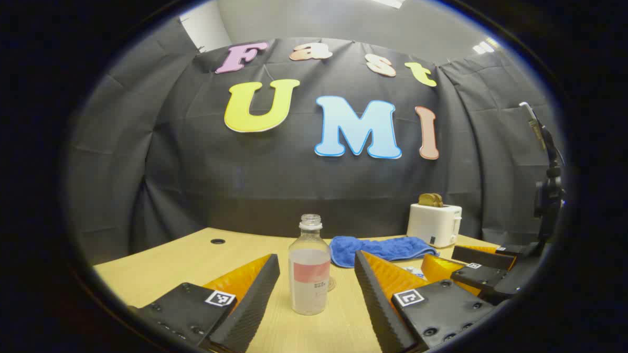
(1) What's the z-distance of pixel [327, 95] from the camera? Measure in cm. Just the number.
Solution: 69
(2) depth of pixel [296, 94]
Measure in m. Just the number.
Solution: 0.68
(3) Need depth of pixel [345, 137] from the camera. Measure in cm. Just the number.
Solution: 67
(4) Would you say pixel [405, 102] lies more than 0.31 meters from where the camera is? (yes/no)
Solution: Yes
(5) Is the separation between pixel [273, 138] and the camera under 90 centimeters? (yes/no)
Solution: Yes
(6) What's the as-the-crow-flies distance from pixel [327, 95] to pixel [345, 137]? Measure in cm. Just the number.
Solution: 25
